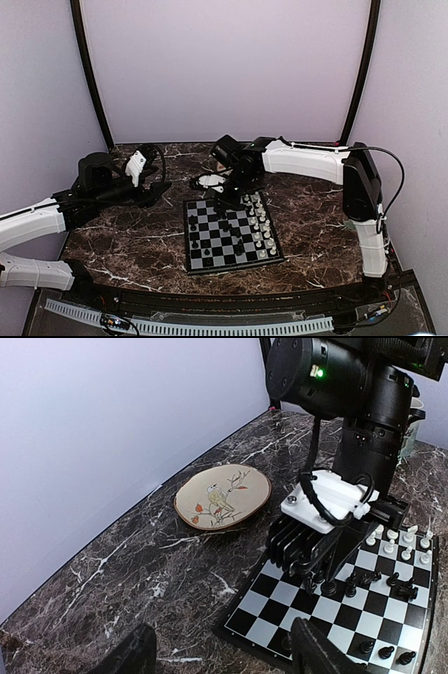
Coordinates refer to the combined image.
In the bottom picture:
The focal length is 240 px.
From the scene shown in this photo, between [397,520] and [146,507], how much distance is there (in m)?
0.52

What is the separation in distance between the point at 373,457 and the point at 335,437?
1.665 feet

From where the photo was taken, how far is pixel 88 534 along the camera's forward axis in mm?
528

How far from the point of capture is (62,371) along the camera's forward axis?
361mm

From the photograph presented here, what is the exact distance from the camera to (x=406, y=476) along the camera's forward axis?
42.2cm

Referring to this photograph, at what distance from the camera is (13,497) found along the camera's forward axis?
371 mm

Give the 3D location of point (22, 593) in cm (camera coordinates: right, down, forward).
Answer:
(-48.2, 21.2, 42.9)

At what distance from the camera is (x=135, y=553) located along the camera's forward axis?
455 mm

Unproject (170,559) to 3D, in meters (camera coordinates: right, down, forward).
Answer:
(-0.087, 0.095, 0.424)

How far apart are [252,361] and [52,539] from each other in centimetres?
81.5

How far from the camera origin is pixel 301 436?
0.63 metres

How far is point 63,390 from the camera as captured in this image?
0.38 m

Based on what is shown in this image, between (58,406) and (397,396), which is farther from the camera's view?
(58,406)

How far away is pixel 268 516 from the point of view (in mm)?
443

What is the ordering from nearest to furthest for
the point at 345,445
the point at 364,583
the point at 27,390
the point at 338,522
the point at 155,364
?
the point at 338,522, the point at 345,445, the point at 364,583, the point at 27,390, the point at 155,364

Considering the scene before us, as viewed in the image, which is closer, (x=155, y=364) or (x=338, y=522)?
(x=338, y=522)

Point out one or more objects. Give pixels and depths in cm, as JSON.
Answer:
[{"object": "cup", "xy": [409, 442], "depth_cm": 43.3}, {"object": "board", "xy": [280, 600], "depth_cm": 30.1}, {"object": "round beige floral plate", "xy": [223, 495], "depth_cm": 50.2}]

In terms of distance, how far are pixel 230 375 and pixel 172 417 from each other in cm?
25.6
